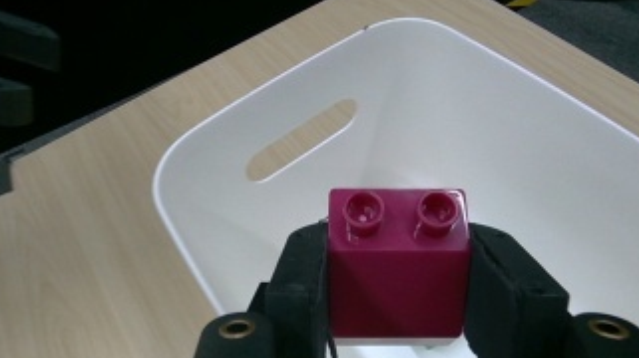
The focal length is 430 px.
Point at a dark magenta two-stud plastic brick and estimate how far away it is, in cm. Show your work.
Position in the image: (395, 263)
Endpoints: (400, 189), (400, 343)
Size in the image = 343 - 189 = 154 px
True size ≈ 3.5 cm
Depth = focal length · true size / size in the image = 430 · 3.5 / 154 = 9.8 cm
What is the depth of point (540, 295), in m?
0.071
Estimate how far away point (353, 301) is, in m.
0.096
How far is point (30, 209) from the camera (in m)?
0.385
